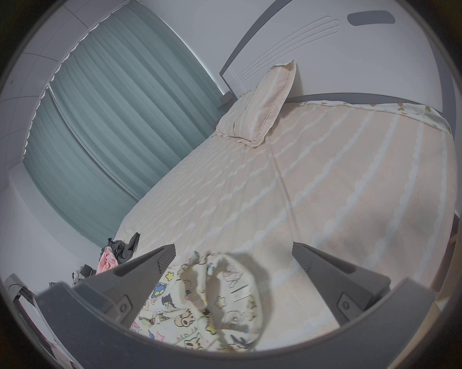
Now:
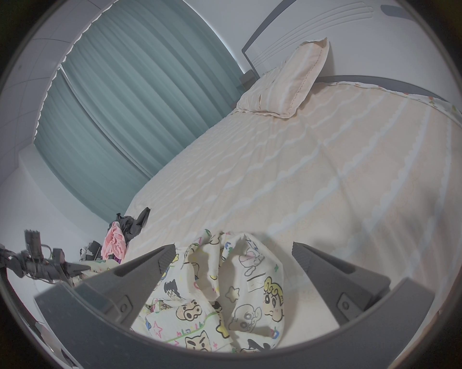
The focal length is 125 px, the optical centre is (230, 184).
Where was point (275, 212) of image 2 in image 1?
[237, 239]
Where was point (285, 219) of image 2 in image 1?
[244, 245]
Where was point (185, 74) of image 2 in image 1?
[168, 98]
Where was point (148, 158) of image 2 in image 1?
[135, 181]
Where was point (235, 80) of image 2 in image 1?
[215, 101]
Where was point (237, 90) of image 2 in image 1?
[217, 110]
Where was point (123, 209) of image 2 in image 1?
[113, 233]
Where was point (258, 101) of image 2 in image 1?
[233, 128]
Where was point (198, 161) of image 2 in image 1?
[181, 187]
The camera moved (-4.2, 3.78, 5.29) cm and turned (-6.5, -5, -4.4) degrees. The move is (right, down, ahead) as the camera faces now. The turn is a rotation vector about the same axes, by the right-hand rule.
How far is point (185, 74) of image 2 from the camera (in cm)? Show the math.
In image 1: (168, 98)
Lens distortion: too large to triangulate
Depth by eye ≈ 103.1 cm
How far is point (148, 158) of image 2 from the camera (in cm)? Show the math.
In image 1: (135, 181)
Lens distortion: too large to triangulate
Depth by eye ≈ 141.0 cm
